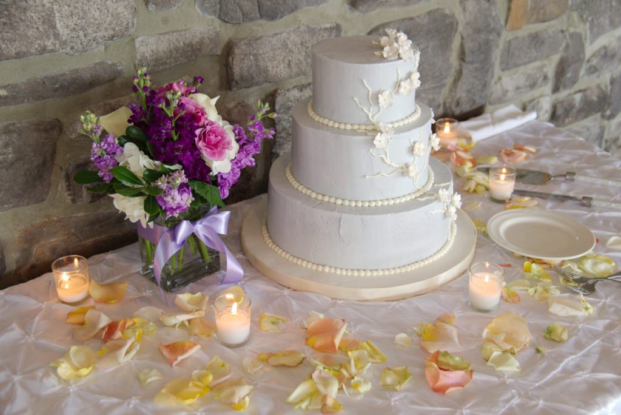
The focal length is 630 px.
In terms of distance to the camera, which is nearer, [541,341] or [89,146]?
[541,341]

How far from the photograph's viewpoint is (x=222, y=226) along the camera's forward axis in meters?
1.24

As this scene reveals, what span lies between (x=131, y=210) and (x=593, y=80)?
1.98 metres

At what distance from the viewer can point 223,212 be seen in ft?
4.07

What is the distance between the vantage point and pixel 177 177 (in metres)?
1.09

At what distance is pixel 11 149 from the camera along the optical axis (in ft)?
4.09

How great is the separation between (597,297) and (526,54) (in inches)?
45.7

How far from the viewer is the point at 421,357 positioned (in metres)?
1.09

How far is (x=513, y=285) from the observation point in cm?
127

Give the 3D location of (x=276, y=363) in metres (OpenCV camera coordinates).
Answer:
(-0.06, 0.26, 1.06)

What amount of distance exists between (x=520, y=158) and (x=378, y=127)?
715 millimetres

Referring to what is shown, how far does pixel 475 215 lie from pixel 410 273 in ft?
1.13

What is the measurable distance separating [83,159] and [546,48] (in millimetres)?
1608

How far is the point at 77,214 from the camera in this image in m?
1.39

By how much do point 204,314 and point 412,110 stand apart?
571 mm

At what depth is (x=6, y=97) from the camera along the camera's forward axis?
120 centimetres

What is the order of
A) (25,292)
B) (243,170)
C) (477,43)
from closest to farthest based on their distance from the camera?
(25,292) → (243,170) → (477,43)

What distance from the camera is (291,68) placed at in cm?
160

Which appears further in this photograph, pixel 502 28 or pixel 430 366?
pixel 502 28

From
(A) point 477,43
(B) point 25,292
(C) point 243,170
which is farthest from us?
(A) point 477,43

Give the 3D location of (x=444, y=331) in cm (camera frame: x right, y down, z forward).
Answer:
(24, 22, 112)

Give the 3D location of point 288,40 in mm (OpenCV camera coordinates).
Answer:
(-53, -412, 1565)
